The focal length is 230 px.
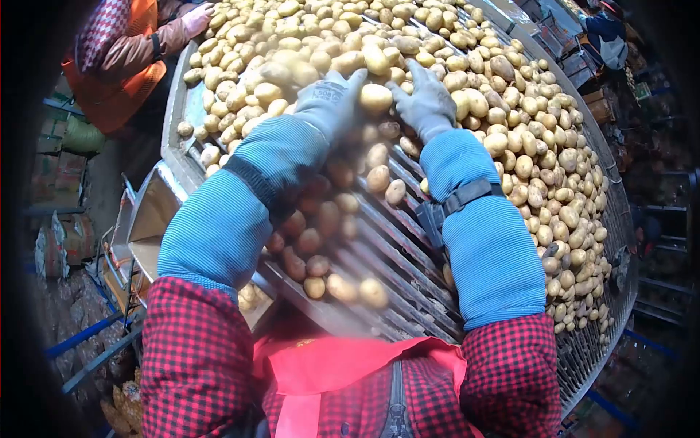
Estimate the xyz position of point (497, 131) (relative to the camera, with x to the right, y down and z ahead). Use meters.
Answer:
(0.258, -0.180, 0.345)

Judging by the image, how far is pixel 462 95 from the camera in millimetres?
329

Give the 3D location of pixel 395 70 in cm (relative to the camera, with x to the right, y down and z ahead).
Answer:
(5.9, -27.3, 32.5)

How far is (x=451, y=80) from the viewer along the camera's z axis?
0.319 meters

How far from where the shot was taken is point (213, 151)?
34.8 cm

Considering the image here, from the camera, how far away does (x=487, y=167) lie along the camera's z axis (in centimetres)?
25.0

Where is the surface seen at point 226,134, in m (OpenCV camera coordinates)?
(-0.262, -0.176, 0.351)

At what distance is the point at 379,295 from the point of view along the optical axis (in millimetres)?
371

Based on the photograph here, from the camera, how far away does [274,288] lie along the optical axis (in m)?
0.368

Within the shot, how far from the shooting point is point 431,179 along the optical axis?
291 millimetres

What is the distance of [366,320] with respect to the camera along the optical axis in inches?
16.07

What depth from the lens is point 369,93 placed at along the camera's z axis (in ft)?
1.030

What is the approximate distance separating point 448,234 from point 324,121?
21.8 cm
